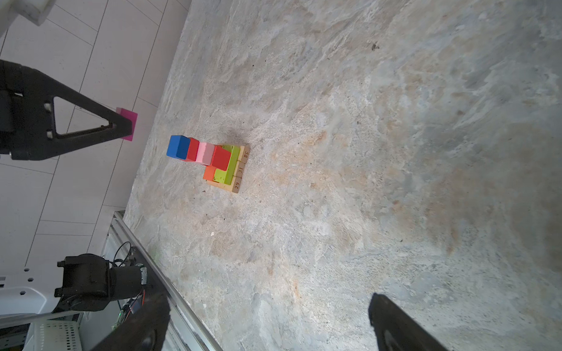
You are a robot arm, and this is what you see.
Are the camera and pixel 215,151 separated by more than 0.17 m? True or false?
true

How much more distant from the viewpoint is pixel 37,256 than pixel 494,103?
0.320 m

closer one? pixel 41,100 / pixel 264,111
pixel 41,100

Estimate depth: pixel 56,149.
0.164 m

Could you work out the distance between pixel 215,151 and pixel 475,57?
0.303 m

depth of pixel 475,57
0.210 m

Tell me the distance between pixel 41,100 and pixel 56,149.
0.036 m

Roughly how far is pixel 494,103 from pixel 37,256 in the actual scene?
0.957 m

